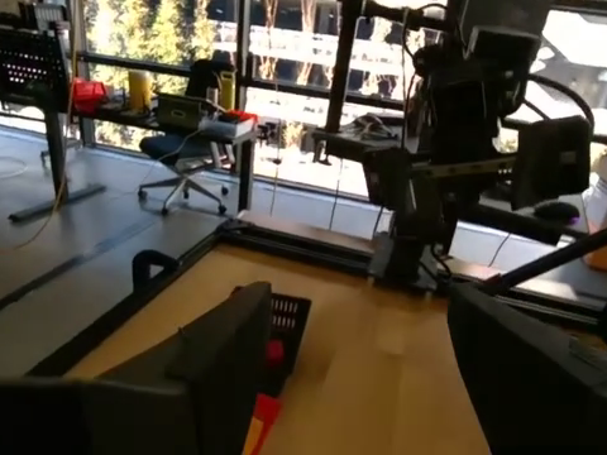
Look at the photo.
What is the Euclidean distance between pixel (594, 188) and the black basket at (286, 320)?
127.6 inches
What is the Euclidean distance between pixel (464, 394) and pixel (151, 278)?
20.0 inches
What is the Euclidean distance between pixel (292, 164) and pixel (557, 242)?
109.3 inches
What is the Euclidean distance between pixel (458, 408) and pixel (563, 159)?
13.2 inches
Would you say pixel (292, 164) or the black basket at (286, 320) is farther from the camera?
pixel (292, 164)
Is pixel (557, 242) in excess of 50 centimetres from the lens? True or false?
true
